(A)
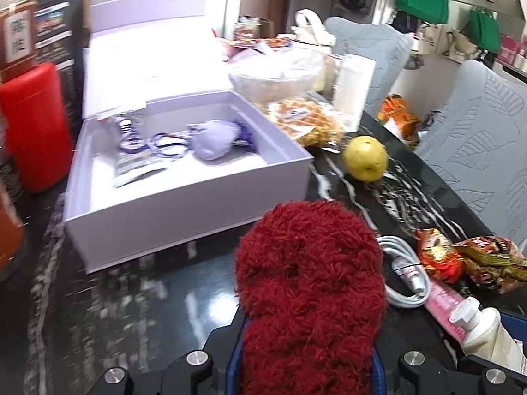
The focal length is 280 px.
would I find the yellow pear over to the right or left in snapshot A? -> right
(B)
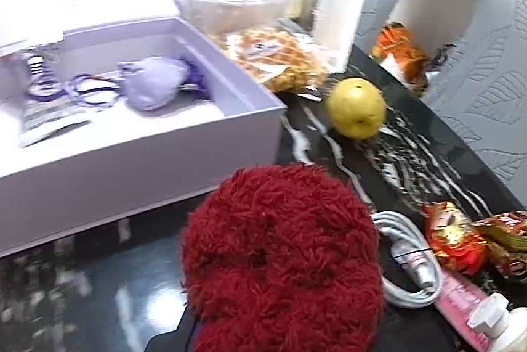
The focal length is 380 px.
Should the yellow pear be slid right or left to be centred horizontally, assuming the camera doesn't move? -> left
